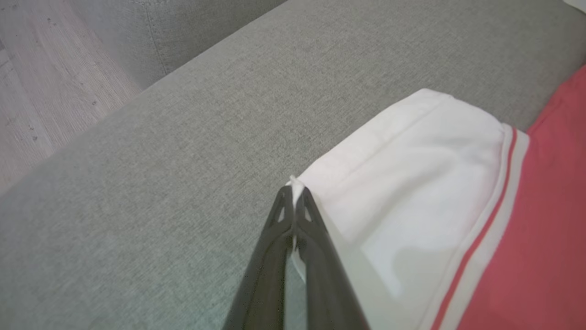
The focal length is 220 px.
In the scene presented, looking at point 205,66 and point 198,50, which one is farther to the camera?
point 198,50

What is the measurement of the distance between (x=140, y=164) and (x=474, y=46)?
0.252 meters

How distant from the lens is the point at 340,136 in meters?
0.140

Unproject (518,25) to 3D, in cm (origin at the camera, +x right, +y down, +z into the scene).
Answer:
(18.7, -12.4, 17.2)

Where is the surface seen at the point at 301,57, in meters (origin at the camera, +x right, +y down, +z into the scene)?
(0.007, -0.085, 0.160)

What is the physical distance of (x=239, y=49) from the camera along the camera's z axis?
0.551 ft

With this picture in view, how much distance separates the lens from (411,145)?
134 millimetres

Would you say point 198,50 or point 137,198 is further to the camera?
point 198,50

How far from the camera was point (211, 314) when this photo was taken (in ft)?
0.369

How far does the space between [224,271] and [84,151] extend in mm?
127

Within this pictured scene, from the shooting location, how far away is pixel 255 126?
0.469 ft

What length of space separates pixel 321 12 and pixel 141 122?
16.1 cm

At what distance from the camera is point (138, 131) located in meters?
0.148

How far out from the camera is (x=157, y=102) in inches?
6.12

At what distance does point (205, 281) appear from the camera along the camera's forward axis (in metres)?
0.117

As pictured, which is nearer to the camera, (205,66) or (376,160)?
(376,160)

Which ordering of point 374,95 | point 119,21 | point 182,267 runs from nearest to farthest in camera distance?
point 182,267 < point 374,95 < point 119,21

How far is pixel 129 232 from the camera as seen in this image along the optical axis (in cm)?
12.4

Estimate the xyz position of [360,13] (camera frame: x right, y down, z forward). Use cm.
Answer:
(5.3, -12.8, 17.4)

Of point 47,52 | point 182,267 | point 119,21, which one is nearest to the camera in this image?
point 182,267

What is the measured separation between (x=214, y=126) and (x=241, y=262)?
85 millimetres

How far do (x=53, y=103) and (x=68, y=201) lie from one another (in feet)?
2.130

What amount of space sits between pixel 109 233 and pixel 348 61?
18.7 cm
